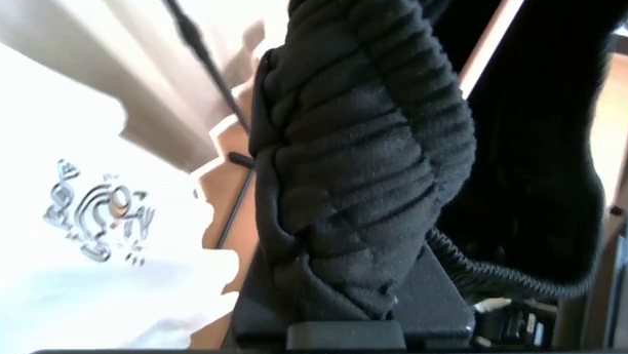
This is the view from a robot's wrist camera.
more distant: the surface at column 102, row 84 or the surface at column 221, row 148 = surface at column 221, row 148
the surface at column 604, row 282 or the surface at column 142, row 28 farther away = surface at column 142, row 28
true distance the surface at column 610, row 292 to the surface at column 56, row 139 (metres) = 0.705
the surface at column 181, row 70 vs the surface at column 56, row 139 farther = surface at column 181, row 70
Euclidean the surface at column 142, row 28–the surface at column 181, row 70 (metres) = 0.201
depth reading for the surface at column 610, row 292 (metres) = 0.345
